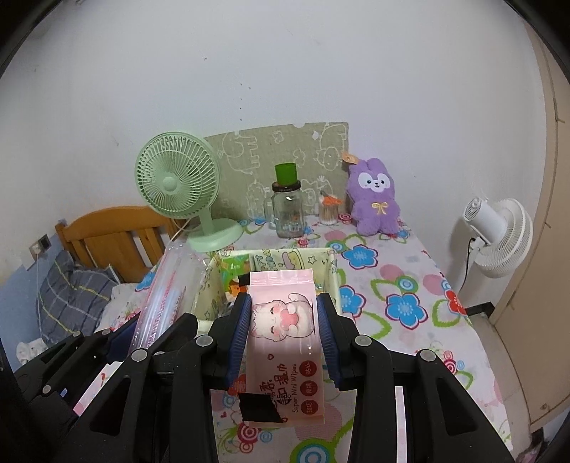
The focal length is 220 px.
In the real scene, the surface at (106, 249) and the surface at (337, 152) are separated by 104.4 centimeters, point to point.
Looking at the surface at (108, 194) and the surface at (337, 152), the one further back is the surface at (108, 194).
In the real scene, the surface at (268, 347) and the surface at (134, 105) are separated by 81.5 centimeters, point to point.
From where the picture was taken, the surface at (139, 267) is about 82.6 centimeters away.
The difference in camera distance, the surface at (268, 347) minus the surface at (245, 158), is -50.0 centimeters.
